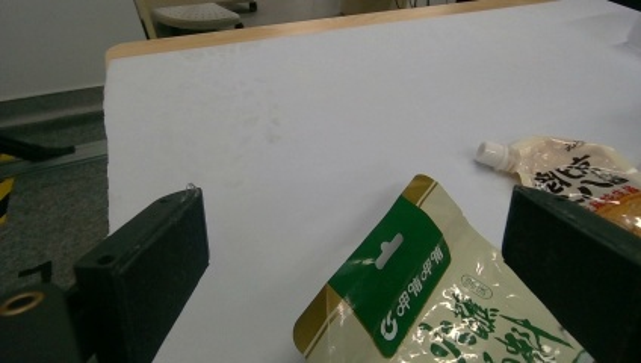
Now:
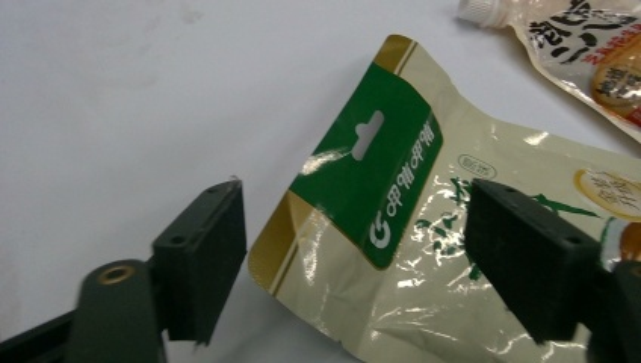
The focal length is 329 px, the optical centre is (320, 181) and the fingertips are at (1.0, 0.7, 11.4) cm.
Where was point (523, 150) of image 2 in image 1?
[518, 278]
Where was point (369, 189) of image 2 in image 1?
[385, 292]
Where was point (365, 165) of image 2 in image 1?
[383, 273]
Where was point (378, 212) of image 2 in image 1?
[390, 311]
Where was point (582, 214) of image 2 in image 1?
[559, 342]
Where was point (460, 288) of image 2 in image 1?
out of view
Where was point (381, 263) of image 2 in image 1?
[387, 352]
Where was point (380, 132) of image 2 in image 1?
[398, 249]
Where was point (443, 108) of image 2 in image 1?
[453, 235]
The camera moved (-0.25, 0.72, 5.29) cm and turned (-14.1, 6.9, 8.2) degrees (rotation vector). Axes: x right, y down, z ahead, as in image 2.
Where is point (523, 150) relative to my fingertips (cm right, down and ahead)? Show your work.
Same point in image 1: (518, 278)
Lens distortion: small
With the camera's turn undone = (518, 278) rotated by (14.1, -6.9, -8.2) degrees = (468, 168)
Shift in x = 468 − 523 = -55 px
Pixels from centre = 468 − 320 = 148 px
Depth = (focal length × move right − pixels from centre × move ahead) / shift = (329 × (-0.25) − 148 × 5.29) / (-55) = (-82.25 − 782.92) / (-55) = -865.17 / (-55) = 15.7 cm
Right of the camera = (x − centre x) × depth / focal length = (523 − 320) × 15.7 / 329 = 9.7 cm
Down from the camera = (y − centre y) × depth / focal length = (150 − 181) × 15.7 / 329 = -1.5 cm
Offset = (right, down, depth) − fingertips = (9.7, -1.5, 15.7) − (1.0, 0.7, 11.4) = (8.7, -2.2, 4.3) cm
Between the fingers? no
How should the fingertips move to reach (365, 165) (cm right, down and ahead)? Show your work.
Same point in image 1: (383, 273)
Lens distortion: small
With the camera's turn undone = (383, 273) rotated by (14.1, -6.9, -8.2) degrees = (347, 183)
Shift in x = 347 − 365 = -18 px
Pixels from centre = 347 − 320 = 27 px
Depth = (focal length × move right − pixels from centre × move ahead) / shift = (329 × (-0.25) − 27 × 5.29) / (-18) = (-82.25 − 142.83) / (-18) = -225.08 / (-18) = 12.5 cm
Right of the camera = (x − centre x) × depth / focal length = (365 − 320) × 12.5 / 329 = 1.7 cm
Down from the camera = (y − centre y) × depth / focal length = (165 − 181) × 12.5 / 329 = -0.6 cm
Offset = (right, down, depth) − fingertips = (1.7, -0.6, 12.5) − (1.0, 0.7, 11.4) = (0.7, -1.3, 1.1) cm
Between the fingers? no
